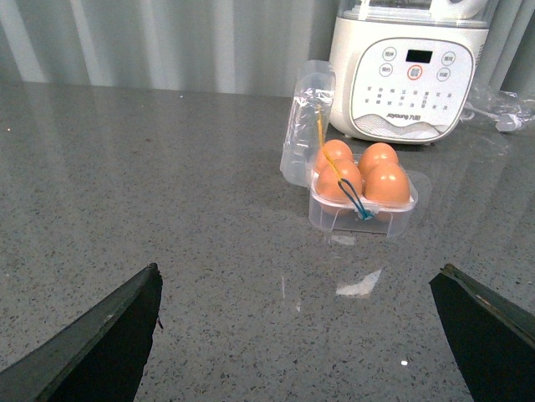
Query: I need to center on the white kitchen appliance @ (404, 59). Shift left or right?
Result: Right
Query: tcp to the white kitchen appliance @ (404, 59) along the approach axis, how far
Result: 0.385 metres
